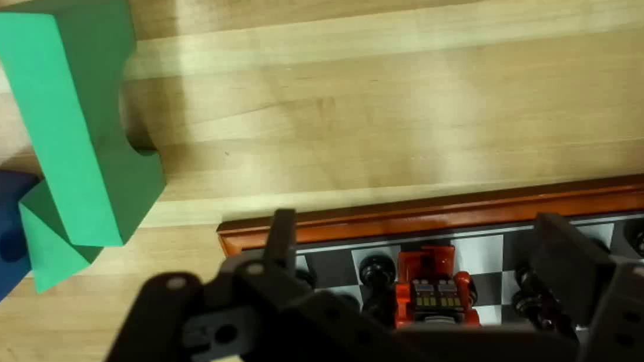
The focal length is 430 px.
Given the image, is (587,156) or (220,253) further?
(220,253)

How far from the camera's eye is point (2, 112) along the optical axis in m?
0.334

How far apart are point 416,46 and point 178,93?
6.67 inches

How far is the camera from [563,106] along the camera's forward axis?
291mm

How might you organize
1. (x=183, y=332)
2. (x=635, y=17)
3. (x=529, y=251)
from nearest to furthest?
(x=183, y=332) → (x=635, y=17) → (x=529, y=251)

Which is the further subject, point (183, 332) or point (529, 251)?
point (529, 251)

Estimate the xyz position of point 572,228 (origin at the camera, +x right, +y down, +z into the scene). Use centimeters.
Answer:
(8.1, 1.6, 13.8)

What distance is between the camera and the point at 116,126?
0.277 meters

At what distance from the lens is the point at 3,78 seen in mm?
319

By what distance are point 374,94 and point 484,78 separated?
0.074 meters

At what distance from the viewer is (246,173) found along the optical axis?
34.4 cm

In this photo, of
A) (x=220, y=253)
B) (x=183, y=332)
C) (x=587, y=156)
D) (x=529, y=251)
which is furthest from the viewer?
(x=220, y=253)

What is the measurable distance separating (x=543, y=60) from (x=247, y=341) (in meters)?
0.260

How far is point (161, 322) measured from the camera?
0.305 ft

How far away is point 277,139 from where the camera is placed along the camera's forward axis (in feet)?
1.066

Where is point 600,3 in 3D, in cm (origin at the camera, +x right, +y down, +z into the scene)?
(16.8, -10.8, 25.5)

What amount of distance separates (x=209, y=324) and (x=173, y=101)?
0.789ft

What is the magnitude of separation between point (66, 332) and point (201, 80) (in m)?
0.345

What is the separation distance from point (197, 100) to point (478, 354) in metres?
0.275

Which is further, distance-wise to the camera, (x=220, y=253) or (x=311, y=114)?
(x=220, y=253)

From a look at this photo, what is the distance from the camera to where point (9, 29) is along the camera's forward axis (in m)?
0.221

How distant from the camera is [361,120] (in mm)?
310

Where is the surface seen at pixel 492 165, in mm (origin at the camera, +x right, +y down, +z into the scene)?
(128, -12, 320)
